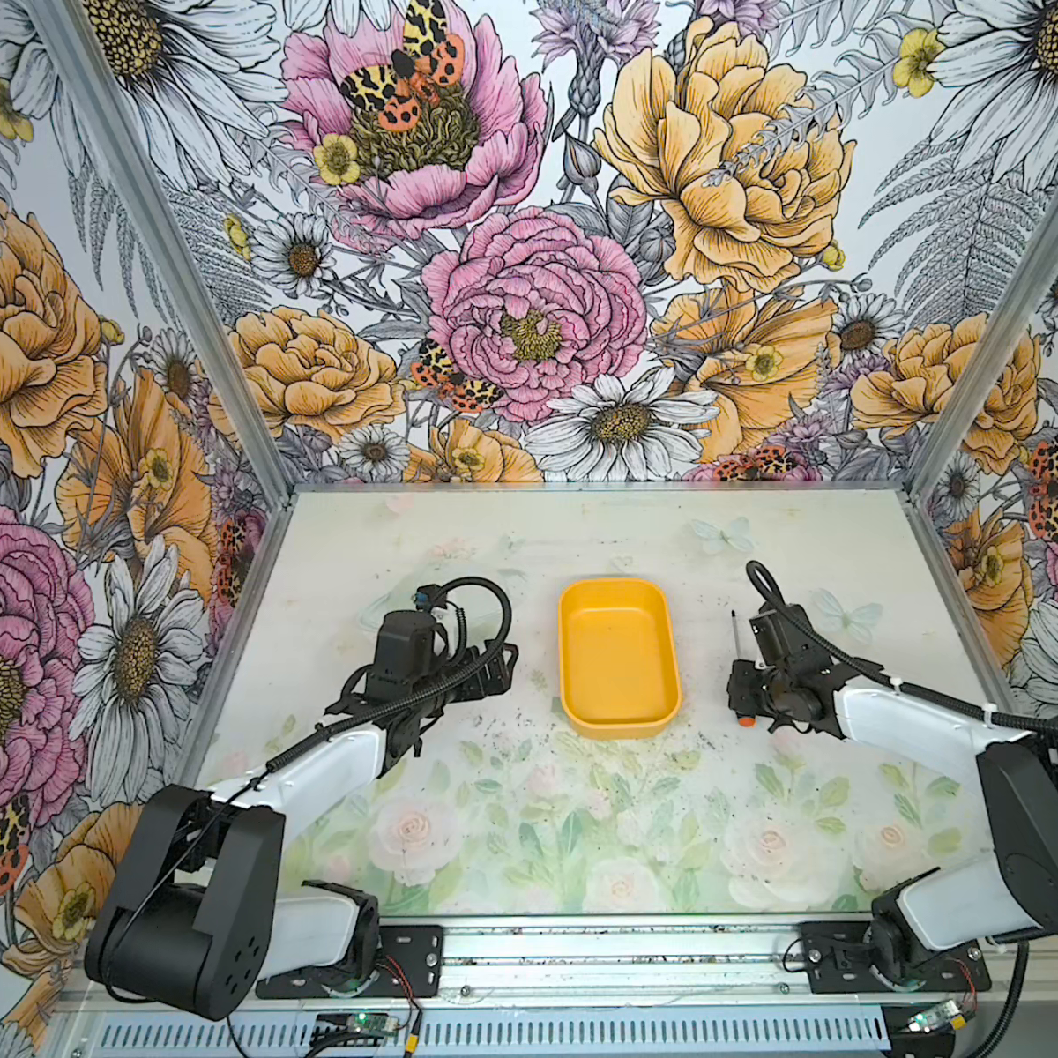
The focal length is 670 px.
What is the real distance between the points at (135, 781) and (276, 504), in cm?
56.1
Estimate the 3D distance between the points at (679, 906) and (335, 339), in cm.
94.0
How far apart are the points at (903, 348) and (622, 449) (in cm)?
48.5
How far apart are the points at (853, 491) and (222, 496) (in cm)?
110.1
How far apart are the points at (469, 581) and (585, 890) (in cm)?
39.9
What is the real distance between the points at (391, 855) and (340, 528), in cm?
58.1
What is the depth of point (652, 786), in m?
0.886
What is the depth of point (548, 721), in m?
0.946
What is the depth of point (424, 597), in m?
0.803
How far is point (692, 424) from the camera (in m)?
1.179
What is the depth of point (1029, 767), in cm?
46.2
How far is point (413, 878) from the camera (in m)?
0.815
